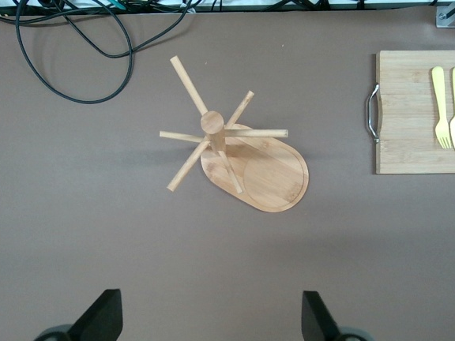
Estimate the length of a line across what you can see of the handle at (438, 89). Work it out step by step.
True size: about 10.0 cm
Edges: (437, 66), (440, 118)
Size in pixels = sqrt((440 - 437)^2 + (118 - 66)^2) = 52 px
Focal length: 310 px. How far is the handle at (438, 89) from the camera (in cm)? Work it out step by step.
Distance from the camera = focal length * true size / size in pixels = 310 * 10.0 / 52 = 59.6 cm
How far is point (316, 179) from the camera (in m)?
0.613
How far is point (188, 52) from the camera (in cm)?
60.3
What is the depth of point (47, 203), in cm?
60.8
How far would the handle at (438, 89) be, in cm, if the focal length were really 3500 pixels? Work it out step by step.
Distance from the camera = focal length * true size / size in pixels = 3500 * 10.0 / 52 = 673.1 cm
